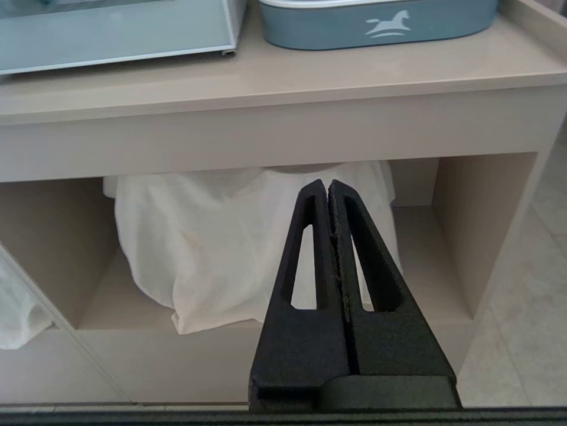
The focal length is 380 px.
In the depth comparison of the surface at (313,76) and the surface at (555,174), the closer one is the surface at (313,76).
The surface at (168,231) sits 0.73 m from the camera.
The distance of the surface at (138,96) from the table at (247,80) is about 0.13 m.
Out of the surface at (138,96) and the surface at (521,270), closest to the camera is the surface at (138,96).
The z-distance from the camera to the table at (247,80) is 0.46 m.
